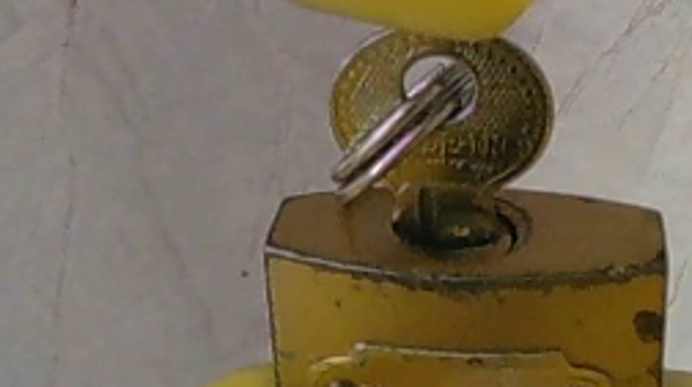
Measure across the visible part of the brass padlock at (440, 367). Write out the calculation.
Physical size ~ 2.9 cm
Edges: (276, 365), (661, 371)
Apparent size = sqrt((661 - 276)**2 + (371 - 365)**2) = 385 px
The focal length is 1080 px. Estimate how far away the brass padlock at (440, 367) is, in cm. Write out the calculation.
Distance = focal length * physical size / apparent size = 1080 * 2.9 / 385 = 8.1 cm
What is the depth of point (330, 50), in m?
0.220
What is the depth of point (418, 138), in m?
0.083
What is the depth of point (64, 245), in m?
0.238
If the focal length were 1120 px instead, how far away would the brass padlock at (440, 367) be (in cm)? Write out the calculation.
Distance = focal length * physical size / apparent size = 1120 * 2.9 / 385 = 8.4 cm
